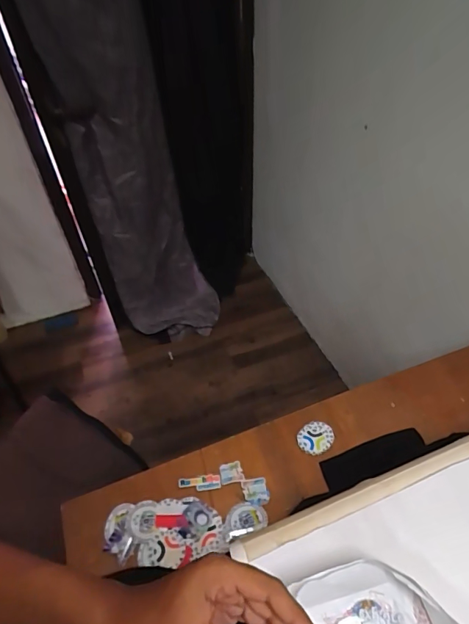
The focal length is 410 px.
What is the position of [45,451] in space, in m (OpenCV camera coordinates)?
(-0.475, 0.351, 1.041)

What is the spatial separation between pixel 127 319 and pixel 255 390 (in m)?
0.71

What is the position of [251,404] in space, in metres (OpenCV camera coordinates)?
(0.072, 0.384, 1.724)

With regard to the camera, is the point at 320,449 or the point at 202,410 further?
the point at 202,410

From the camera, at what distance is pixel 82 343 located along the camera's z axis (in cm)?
197.1

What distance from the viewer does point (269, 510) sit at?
68.1 cm

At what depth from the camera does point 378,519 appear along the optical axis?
1.683 ft

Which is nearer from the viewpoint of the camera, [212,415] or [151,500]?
[151,500]

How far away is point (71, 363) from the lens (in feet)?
6.28

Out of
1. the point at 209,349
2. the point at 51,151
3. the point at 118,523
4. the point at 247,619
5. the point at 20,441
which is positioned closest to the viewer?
the point at 247,619

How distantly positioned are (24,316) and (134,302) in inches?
23.66

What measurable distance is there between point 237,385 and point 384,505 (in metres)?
1.25

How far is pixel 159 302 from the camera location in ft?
6.37

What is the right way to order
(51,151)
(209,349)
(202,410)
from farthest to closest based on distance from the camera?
(209,349) > (202,410) > (51,151)

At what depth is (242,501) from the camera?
69.2 centimetres

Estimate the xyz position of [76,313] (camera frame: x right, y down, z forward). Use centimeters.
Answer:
(-81.4, 0.9, 214.2)

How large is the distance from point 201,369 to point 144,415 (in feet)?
1.04

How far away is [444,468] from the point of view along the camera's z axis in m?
0.55

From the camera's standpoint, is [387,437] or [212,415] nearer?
[387,437]

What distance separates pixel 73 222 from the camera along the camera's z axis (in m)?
1.69

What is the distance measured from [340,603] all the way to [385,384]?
468 millimetres

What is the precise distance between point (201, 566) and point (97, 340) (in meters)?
1.77

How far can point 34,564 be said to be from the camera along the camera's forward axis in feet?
1.07
